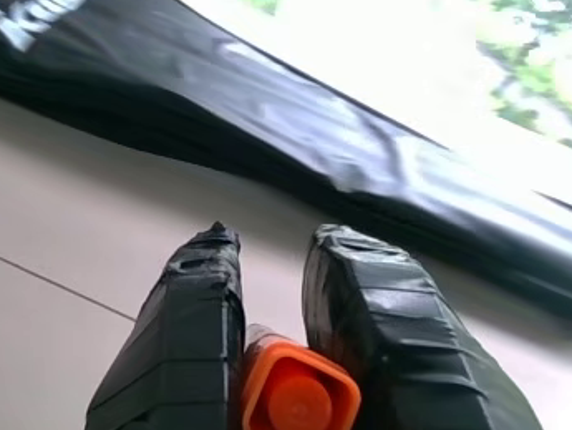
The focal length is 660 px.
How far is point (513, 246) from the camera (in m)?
0.422
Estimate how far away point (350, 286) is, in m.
0.076
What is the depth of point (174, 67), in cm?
43.7
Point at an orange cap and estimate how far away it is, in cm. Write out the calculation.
Pixel: (299, 402)
Edge pixels: (242, 379), (350, 429)
Size in the image = √((350 − 242)² + (429 − 379)²) = 119 px
Real size ≈ 1.2 cm
Depth = focal length × real size ÷ size in the image = 660 × 1.2 ÷ 119 = 6.7 cm
